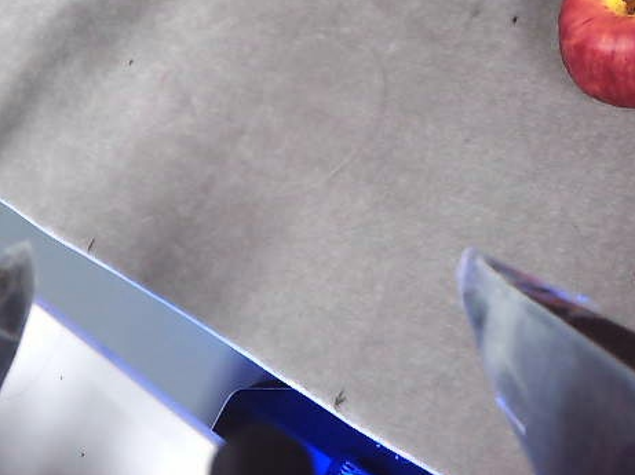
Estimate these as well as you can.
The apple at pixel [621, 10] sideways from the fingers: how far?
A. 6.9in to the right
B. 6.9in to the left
A
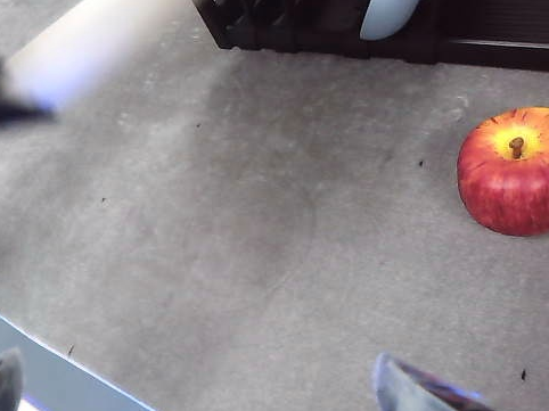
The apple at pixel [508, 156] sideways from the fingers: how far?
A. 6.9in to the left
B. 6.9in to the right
B
